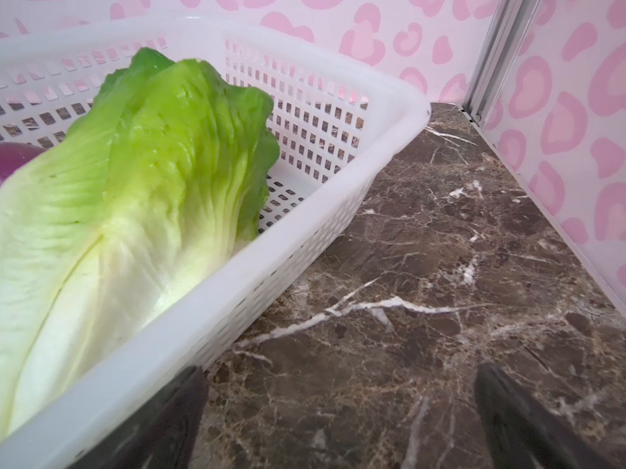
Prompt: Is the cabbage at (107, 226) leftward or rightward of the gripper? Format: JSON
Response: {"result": "left"}

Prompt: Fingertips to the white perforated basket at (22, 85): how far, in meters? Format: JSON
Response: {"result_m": 0.286}

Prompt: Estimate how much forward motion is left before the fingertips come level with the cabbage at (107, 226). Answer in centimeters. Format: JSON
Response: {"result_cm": 3.5}

